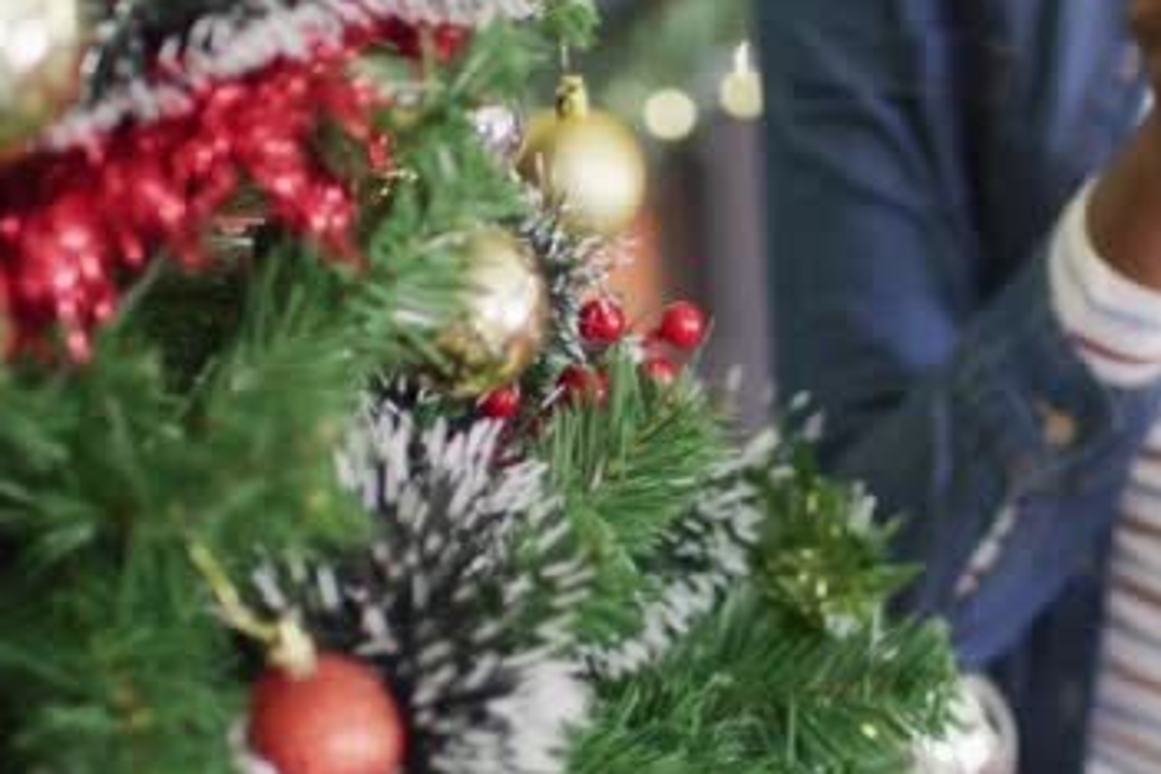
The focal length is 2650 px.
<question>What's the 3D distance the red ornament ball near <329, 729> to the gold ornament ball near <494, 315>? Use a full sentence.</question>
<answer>The direct distance between the red ornament ball near <329, 729> and the gold ornament ball near <494, 315> works out to 7.1 inches.</answer>
